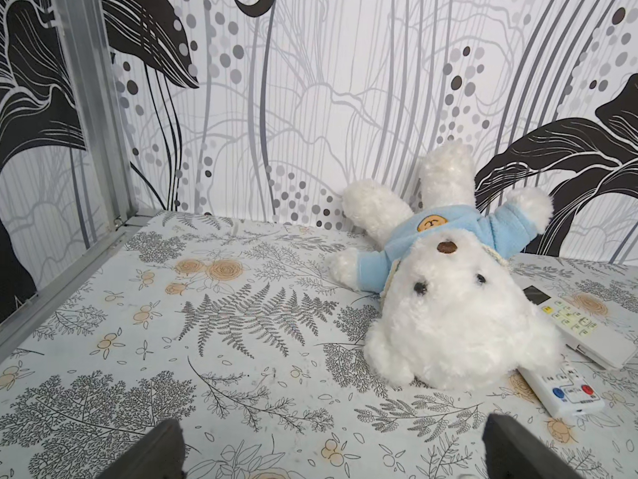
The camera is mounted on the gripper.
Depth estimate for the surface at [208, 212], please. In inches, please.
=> approx. 20.2 inches
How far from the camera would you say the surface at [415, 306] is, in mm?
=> approx. 252 millimetres
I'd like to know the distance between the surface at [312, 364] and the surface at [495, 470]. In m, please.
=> approx. 0.209 metres
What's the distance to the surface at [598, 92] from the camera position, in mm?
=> approx. 420 millimetres
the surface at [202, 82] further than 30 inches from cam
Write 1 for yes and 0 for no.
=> 0
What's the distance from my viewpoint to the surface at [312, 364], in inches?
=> approx. 11.1 inches
